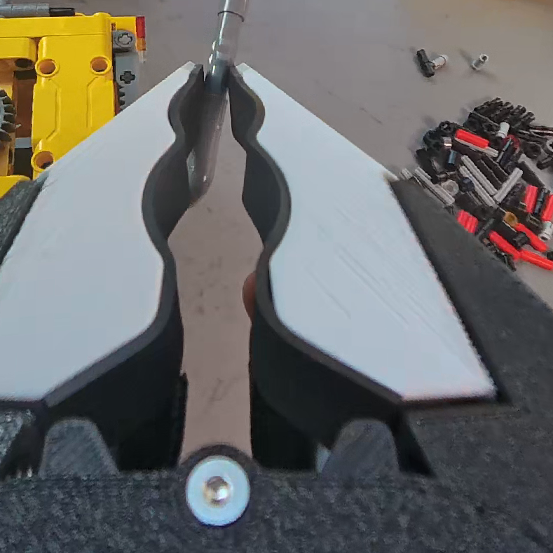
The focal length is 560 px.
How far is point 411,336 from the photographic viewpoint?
0.250 ft

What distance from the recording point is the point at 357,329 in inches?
3.00

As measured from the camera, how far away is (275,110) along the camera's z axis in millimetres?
109

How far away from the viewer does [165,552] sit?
55mm

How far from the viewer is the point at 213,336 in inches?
10.13
